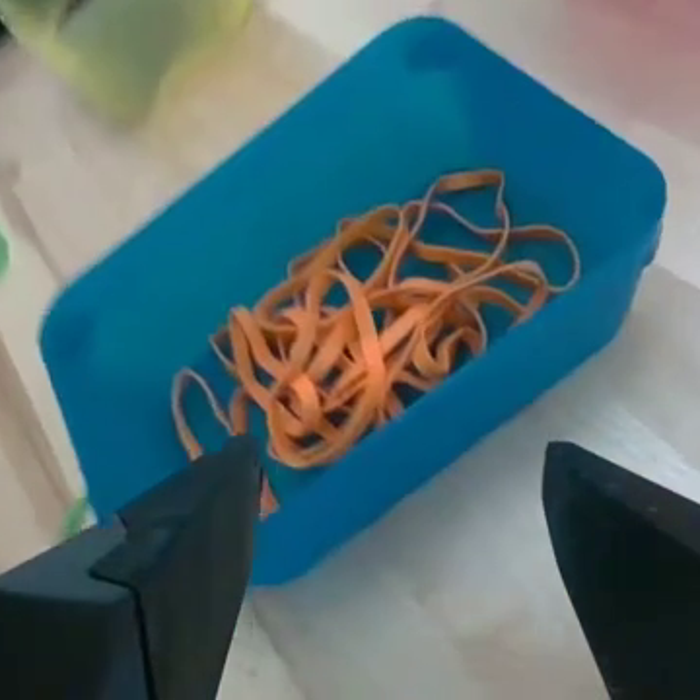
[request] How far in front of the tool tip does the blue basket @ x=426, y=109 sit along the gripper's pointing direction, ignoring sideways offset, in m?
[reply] ~0.169 m
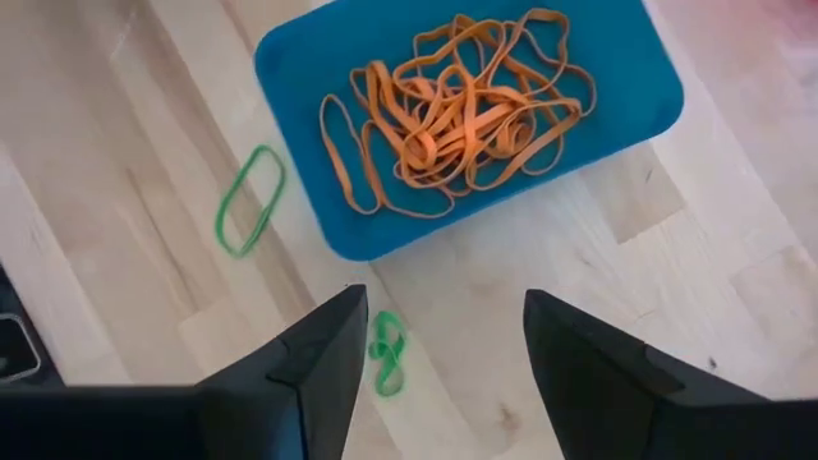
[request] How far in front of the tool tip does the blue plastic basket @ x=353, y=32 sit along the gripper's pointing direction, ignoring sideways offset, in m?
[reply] ~0.160 m
